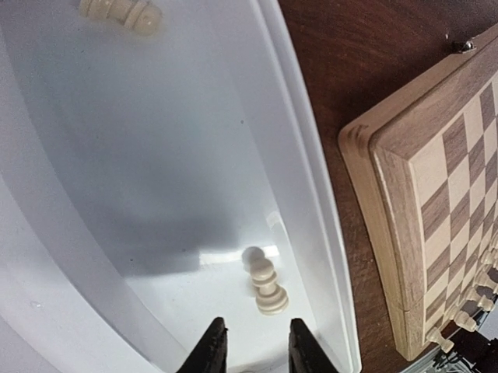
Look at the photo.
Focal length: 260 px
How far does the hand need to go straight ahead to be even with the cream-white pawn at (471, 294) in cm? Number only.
8.7

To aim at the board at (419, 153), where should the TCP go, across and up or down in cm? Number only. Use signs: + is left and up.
[-8.0, +5.9]

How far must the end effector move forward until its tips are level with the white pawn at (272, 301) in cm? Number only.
2.6

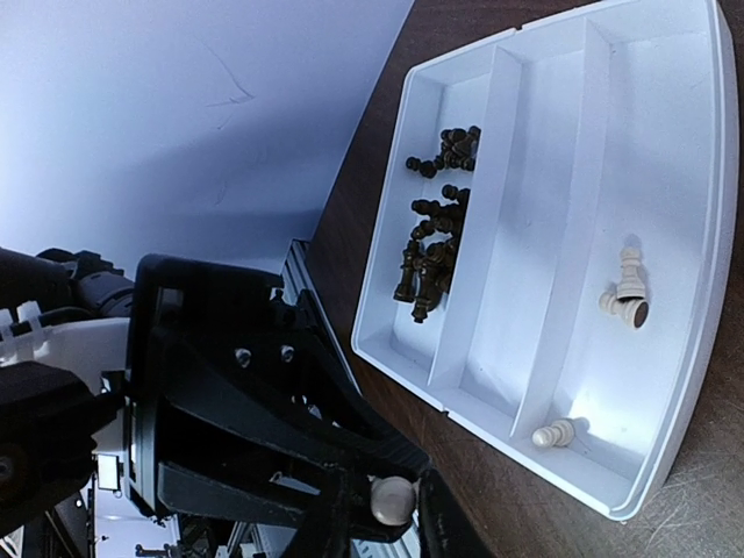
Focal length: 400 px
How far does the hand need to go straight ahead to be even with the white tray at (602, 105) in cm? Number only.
16.4

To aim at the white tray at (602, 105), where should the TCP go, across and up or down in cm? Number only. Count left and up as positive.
[-13.6, +10.3]

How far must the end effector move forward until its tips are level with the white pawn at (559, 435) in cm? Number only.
8.0

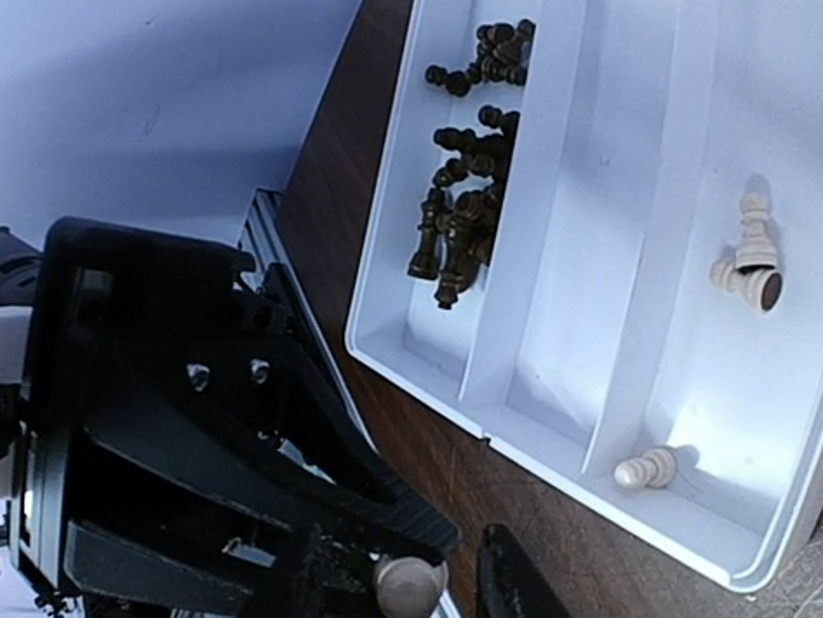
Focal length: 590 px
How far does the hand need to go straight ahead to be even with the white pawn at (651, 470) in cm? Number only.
8.4

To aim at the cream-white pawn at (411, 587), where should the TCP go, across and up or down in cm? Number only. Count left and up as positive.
[-0.2, -0.9]

